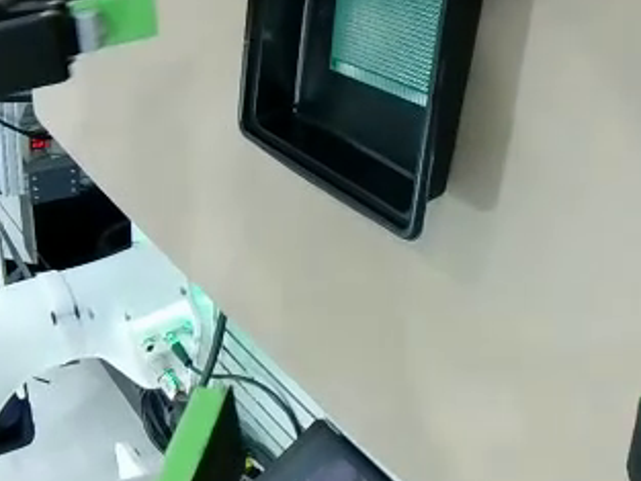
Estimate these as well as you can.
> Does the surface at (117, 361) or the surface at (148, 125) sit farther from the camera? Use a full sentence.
Of the surface at (117, 361) and the surface at (148, 125), the one sitting further away is the surface at (117, 361).
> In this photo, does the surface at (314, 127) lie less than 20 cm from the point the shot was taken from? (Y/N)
N
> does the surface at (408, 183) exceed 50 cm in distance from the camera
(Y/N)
N
